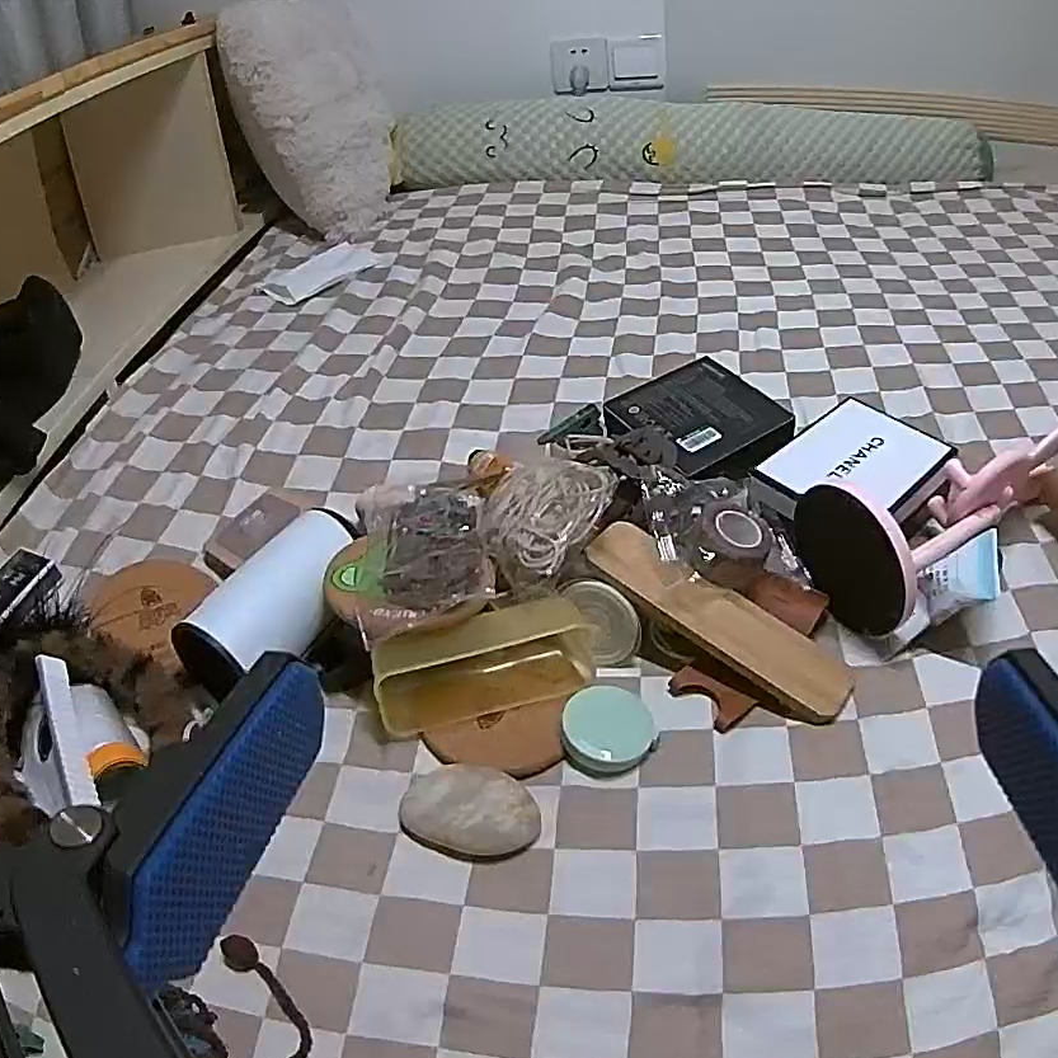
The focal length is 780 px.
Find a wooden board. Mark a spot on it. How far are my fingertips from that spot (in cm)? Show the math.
Where the fingertips would meet: pixel (643, 638), depth: about 13.1 cm
Wooden board: pixel (714, 625), depth: about 42.4 cm
Ahead = object depth - fingertip depth = 42.4 - 13.1 = 29.3 cm
Right of the fingertips: about 3.9 cm
Down from the fingertips: about 7.1 cm
Total distance = sqrt(ahead^2 + right^2 + down^2) = sqrt(29.3^2 + 3.9^2 + 7.1^2) = 30.4 cm
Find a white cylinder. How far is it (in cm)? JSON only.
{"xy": [263, 598], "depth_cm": 39.2}
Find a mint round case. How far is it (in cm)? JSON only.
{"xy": [606, 729], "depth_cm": 39.0}
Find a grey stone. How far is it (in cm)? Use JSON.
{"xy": [469, 810], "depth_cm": 33.8}
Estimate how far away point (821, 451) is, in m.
0.513
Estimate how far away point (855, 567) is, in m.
0.431
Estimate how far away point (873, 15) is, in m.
1.061
